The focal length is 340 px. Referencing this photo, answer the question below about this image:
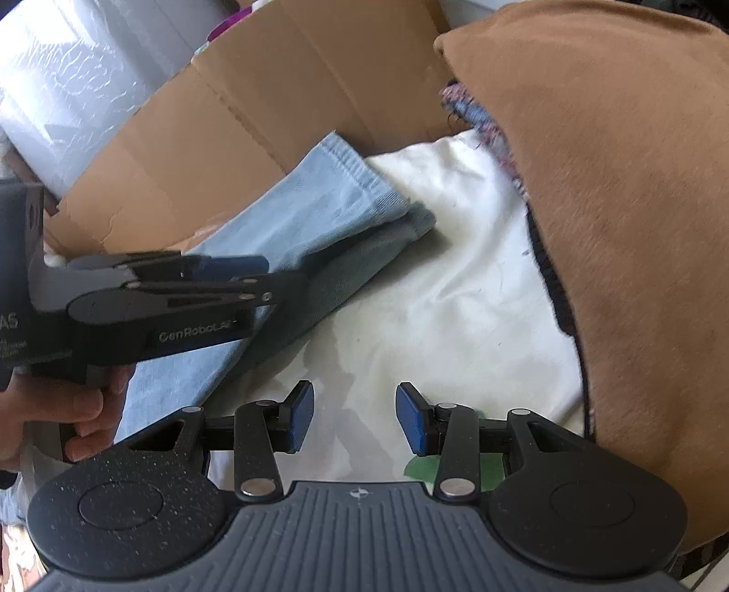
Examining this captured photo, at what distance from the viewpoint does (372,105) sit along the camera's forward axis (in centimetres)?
27.9

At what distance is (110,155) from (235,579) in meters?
0.55

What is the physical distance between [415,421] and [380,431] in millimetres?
76

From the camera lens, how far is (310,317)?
218 millimetres

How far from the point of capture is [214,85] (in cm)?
26.3

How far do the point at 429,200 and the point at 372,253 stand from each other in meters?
0.07

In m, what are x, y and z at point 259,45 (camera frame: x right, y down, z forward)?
(-0.096, -0.241, 0.226)

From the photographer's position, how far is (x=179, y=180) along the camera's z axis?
0.38 meters

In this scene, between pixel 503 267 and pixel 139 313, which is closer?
pixel 139 313

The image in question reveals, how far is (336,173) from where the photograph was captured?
0.29 m

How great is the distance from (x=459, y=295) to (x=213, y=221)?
391 millimetres

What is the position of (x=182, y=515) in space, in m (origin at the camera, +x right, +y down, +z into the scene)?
(-0.031, 0.035, 0.044)

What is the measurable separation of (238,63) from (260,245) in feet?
0.61

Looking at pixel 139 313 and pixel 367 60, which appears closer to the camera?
pixel 139 313

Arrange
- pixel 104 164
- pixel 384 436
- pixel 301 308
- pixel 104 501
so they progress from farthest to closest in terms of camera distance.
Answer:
pixel 104 164 → pixel 301 308 → pixel 384 436 → pixel 104 501

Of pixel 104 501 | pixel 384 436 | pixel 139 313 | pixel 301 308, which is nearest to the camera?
pixel 104 501

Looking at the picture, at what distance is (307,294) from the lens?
215mm

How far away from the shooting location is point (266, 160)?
0.35 metres

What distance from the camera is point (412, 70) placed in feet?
0.79

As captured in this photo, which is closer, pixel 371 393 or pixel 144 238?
pixel 371 393

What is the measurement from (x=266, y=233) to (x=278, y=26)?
199 mm

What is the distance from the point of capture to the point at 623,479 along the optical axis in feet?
0.16

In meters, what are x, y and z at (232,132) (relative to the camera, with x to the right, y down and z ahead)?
(-0.148, -0.197, 0.317)
